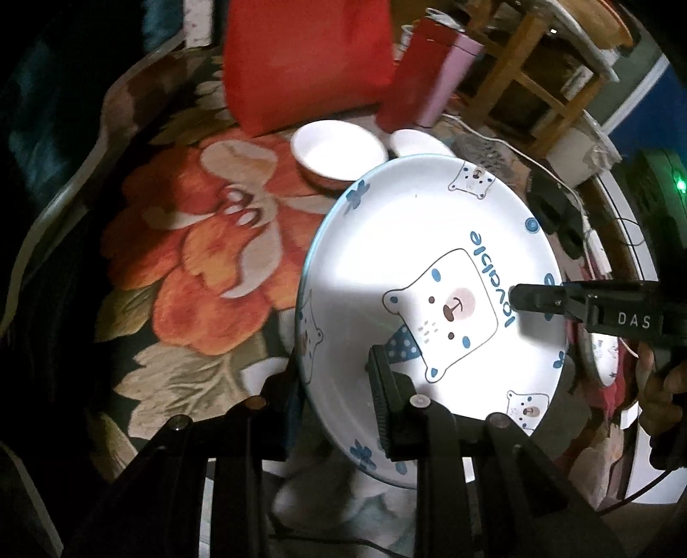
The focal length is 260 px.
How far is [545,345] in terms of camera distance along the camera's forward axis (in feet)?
0.470

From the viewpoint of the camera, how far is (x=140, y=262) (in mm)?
225

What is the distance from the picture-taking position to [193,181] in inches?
10.86

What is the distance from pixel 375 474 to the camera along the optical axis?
98 millimetres

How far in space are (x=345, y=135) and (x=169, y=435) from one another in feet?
1.153

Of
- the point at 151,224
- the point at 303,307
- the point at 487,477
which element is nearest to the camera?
the point at 487,477

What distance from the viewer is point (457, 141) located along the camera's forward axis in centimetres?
39.7

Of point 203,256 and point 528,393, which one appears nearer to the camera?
point 528,393

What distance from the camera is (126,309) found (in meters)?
0.205

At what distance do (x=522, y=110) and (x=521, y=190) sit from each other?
0.434 metres

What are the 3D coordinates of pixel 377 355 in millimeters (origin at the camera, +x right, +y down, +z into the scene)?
(15, 29, 107)

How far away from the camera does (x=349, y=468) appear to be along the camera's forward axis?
20.8cm

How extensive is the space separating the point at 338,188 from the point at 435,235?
0.174 m

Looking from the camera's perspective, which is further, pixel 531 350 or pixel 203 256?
pixel 203 256

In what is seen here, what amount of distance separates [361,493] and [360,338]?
18.8 cm

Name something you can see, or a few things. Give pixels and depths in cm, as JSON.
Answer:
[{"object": "bear plate", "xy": [411, 266], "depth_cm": 14.8}]

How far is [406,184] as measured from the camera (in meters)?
0.138

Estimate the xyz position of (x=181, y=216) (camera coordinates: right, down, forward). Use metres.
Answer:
(-0.184, -0.079, 0.256)
